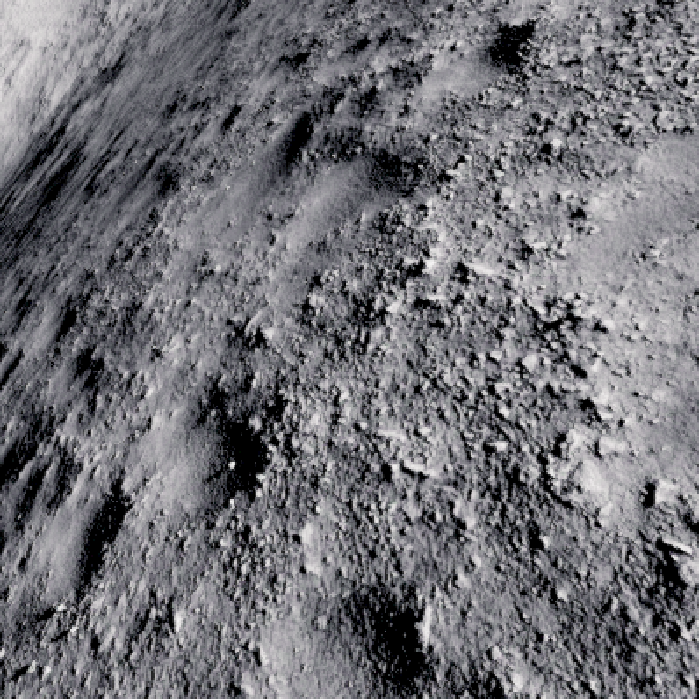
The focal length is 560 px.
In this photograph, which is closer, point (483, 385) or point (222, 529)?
point (483, 385)

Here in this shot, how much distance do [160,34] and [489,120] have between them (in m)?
20.3

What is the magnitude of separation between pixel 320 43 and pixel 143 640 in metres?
6.78

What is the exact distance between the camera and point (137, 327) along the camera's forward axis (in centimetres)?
469

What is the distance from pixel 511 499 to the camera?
6.46 ft

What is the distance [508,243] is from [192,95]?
28.5 feet

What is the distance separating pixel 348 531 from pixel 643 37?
3.07 meters

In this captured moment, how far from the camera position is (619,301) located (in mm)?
2335

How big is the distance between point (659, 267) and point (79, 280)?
21.0ft

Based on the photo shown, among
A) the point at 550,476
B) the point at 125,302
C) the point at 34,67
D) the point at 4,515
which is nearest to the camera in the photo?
the point at 550,476

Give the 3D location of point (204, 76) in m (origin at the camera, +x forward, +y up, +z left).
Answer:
(10.36, 4.71, 2.61)

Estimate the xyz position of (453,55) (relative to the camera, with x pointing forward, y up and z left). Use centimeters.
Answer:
(464, 213, -73)

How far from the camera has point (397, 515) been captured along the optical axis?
2134 millimetres

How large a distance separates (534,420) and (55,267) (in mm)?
8025

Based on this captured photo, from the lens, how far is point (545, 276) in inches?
103

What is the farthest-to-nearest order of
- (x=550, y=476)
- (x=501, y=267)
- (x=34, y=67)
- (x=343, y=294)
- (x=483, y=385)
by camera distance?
(x=34, y=67), (x=343, y=294), (x=501, y=267), (x=483, y=385), (x=550, y=476)

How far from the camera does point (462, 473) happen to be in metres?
2.13

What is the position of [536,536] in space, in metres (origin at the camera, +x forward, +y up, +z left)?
(1.84, -0.62, -0.60)

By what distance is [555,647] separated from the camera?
159cm

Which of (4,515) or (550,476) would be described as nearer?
(550,476)

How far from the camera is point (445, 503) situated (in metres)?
2.08

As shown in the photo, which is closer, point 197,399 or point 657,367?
point 657,367

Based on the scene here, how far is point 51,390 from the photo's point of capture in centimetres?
491
